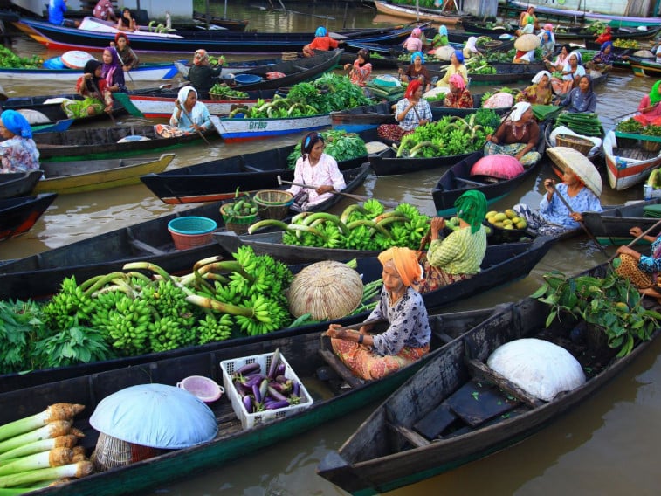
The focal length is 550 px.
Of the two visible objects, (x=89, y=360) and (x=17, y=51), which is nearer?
(x=89, y=360)

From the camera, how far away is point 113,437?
11.5 ft

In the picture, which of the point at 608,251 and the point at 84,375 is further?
the point at 608,251

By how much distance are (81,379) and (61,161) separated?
576 centimetres

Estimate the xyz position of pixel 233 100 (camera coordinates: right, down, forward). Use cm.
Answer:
(-202, -306, 1143)

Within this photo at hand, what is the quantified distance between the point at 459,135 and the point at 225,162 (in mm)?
4256

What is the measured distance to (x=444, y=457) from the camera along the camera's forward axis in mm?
3759

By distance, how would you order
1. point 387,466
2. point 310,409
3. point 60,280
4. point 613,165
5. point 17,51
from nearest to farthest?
point 387,466 < point 310,409 < point 60,280 < point 613,165 < point 17,51

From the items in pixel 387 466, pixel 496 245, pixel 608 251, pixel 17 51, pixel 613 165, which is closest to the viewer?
pixel 387 466

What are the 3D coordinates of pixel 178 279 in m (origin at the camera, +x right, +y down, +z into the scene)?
(-1.45, 0.30, 5.23)

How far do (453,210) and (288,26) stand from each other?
22.8 meters

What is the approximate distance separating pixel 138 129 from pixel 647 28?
27192mm

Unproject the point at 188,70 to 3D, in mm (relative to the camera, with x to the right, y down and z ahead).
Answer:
(-3400, -4243, 13088)

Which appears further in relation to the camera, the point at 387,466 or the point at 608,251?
the point at 608,251

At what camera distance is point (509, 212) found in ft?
24.6

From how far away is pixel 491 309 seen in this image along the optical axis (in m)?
5.37

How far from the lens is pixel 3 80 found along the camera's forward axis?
13.2 m

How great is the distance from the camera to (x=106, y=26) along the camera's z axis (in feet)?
56.5

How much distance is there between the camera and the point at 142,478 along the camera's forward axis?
12.0ft

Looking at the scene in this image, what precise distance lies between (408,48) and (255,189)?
12.7 m

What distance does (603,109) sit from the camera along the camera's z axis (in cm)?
1586

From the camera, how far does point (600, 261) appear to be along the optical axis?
7920 millimetres

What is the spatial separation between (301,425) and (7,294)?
310cm
